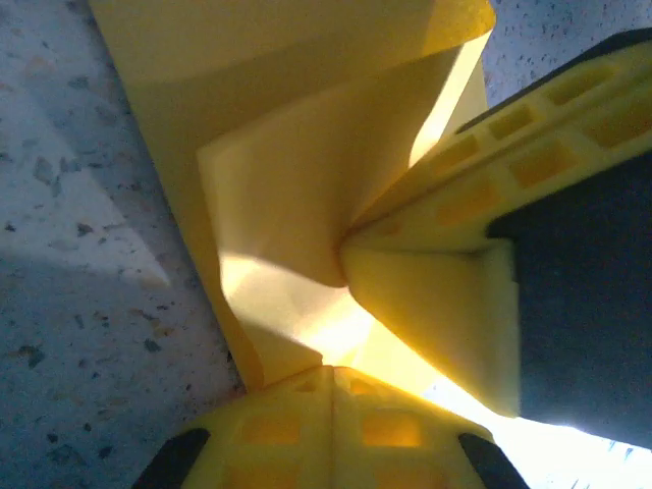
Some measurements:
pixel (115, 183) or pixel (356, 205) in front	pixel (115, 183)
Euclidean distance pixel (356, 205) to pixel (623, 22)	0.163 metres
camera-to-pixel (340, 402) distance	0.072 metres
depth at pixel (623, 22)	0.164 metres
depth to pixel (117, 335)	0.066 metres
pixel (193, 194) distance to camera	0.068 metres
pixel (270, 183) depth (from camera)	0.074 metres
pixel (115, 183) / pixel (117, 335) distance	0.025 metres
